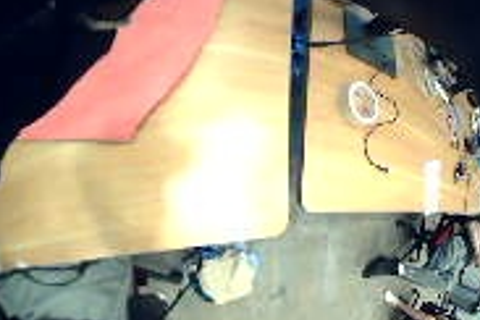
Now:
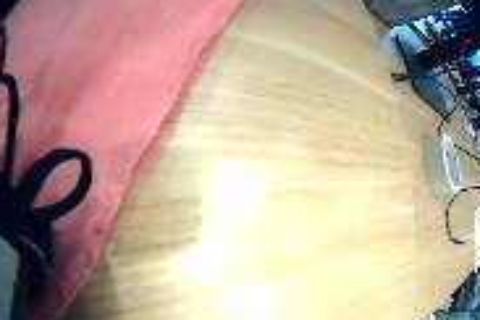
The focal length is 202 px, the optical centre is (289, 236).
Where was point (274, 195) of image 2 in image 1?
[205, 102]
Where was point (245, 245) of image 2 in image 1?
[194, 116]
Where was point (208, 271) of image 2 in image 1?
[182, 121]
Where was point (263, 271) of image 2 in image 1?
[198, 124]
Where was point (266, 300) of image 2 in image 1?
[198, 133]
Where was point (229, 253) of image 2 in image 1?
[188, 117]
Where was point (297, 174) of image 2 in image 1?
[215, 96]
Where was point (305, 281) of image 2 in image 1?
[213, 130]
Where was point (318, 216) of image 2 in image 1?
[221, 110]
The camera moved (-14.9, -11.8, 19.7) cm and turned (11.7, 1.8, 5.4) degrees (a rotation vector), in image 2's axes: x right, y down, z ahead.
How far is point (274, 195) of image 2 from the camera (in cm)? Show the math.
Same point in image 1: (205, 102)
Lens distortion: too large to triangulate
Depth by eye: about 10.0 cm
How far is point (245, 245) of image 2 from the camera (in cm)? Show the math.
Same point in image 1: (194, 116)
Lens distortion: too large to triangulate
Depth by eye: about 9.3 cm
